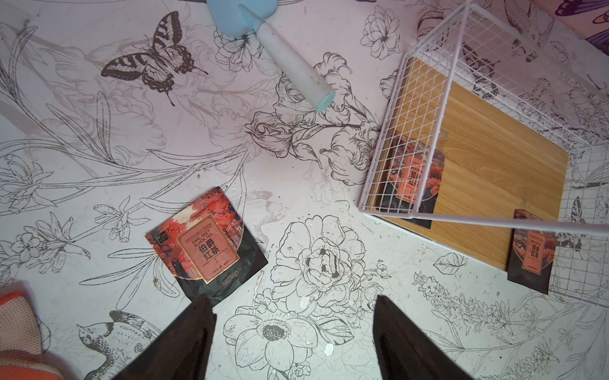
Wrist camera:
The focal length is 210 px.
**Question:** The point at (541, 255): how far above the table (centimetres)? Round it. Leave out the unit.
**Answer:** 2

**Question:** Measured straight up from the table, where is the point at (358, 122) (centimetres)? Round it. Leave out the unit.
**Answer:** 0

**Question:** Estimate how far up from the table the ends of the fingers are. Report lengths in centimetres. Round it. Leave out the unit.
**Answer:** 13

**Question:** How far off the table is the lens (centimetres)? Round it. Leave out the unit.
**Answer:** 23

